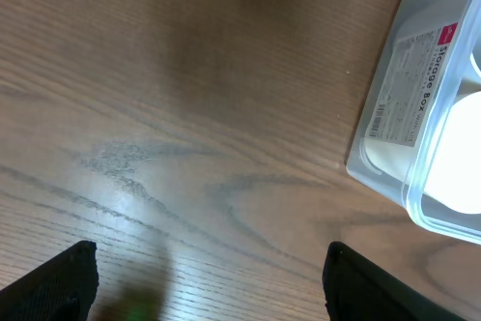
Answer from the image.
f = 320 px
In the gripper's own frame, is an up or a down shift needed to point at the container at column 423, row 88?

up

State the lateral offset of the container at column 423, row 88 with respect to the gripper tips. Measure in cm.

right 13.1

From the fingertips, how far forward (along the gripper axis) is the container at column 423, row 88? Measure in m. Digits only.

0.116

